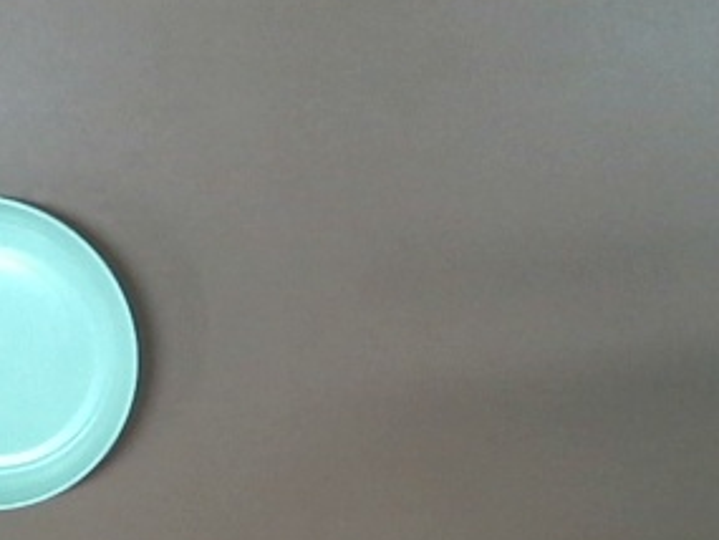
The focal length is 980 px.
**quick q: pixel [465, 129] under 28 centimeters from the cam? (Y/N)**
N

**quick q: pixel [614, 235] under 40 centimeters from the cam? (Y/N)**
N

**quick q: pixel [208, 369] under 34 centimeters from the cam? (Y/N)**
N

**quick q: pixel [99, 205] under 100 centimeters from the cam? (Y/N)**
Y

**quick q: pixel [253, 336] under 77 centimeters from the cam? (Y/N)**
Y

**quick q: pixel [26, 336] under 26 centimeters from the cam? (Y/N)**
N

